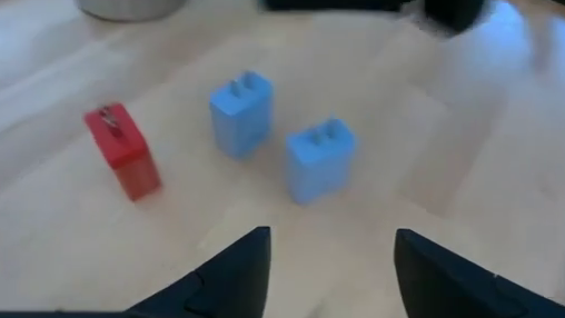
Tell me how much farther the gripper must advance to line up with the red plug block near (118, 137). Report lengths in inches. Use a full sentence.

Ignoring sideways offset, the red plug block near (118, 137) is ahead of the fingertips along the gripper's pointing direction by 5.3 in.

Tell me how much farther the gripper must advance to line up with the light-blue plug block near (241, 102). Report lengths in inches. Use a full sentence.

Ignoring sideways offset, the light-blue plug block near (241, 102) is ahead of the fingertips along the gripper's pointing direction by 6.8 in.

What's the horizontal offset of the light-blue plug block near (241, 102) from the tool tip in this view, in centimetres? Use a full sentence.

The left-right offset of the light-blue plug block near (241, 102) with respect to the end effector is 5.2 cm to the left.

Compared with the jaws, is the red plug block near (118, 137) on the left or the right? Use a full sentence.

To bring the tool in line with the red plug block near (118, 137), nudge it left.

